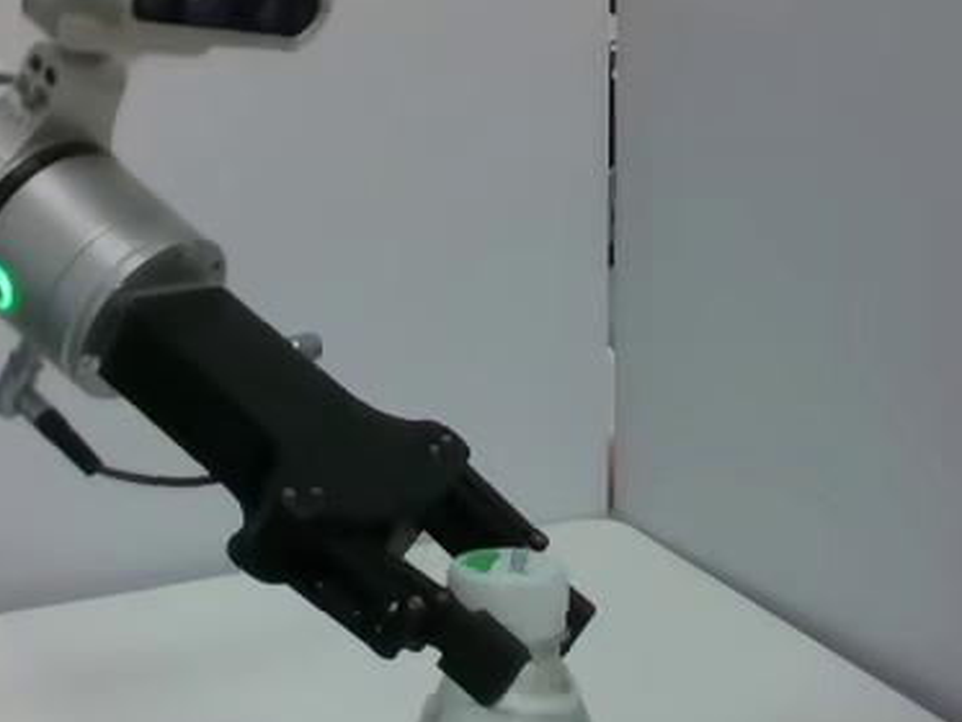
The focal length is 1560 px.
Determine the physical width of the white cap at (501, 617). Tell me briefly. Looks like 3.3 cm.
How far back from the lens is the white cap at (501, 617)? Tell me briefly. About 44.0 cm from the camera.
